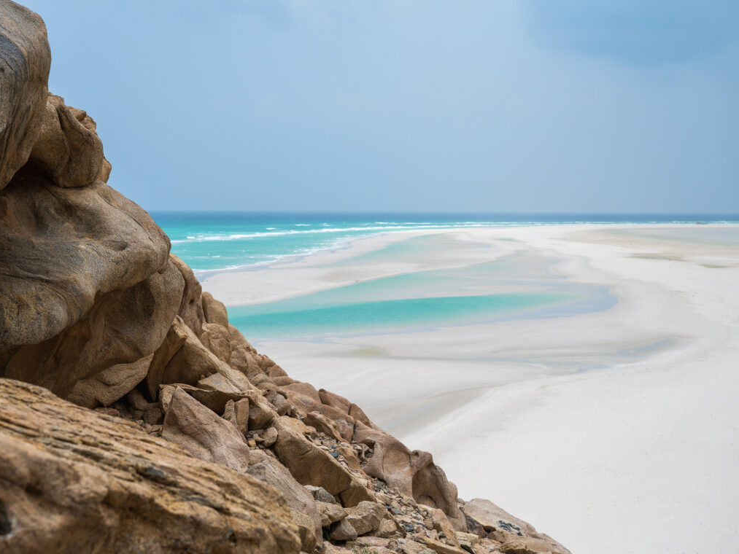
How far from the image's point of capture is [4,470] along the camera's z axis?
2318 millimetres

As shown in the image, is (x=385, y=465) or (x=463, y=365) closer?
(x=385, y=465)

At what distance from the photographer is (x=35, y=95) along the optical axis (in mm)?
4311

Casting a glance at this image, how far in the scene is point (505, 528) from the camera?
8026 millimetres

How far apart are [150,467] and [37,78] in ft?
9.80

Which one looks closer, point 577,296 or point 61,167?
point 61,167

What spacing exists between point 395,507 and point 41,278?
466cm

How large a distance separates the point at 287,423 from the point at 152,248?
10.0ft

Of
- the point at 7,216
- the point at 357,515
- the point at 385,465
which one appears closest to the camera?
the point at 7,216

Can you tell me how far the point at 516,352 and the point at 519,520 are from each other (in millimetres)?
10311

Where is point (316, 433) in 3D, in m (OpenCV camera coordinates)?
(-0.71, 2.12, 8.20)

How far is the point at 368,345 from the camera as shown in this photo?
62.5ft

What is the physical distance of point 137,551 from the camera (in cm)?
278

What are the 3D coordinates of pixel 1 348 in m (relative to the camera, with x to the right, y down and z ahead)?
(-2.60, 0.51, 4.23)

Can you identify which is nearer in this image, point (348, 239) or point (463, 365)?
point (463, 365)

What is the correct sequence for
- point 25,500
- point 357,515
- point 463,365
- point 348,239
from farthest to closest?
point 348,239
point 463,365
point 357,515
point 25,500

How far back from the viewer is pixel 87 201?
18.2 ft

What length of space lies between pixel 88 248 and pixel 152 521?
9.50ft

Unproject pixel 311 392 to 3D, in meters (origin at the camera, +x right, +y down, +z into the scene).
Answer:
(-1.00, 2.01, 10.49)

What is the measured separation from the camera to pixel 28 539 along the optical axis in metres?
2.33

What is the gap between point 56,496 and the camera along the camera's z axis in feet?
8.11

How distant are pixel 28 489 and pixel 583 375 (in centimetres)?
1488

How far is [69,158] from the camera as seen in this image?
5.49 meters
